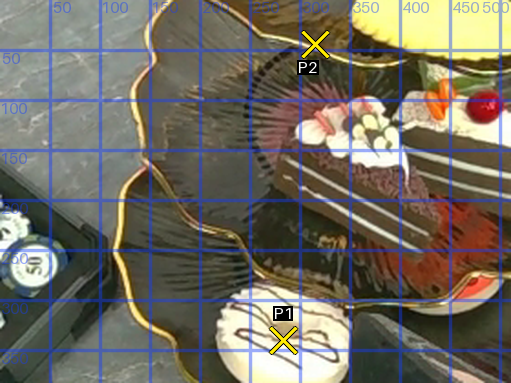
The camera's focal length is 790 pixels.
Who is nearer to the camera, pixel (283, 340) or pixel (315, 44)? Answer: pixel (315, 44)
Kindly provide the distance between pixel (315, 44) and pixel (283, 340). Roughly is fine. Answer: The distance is about 21 cm.
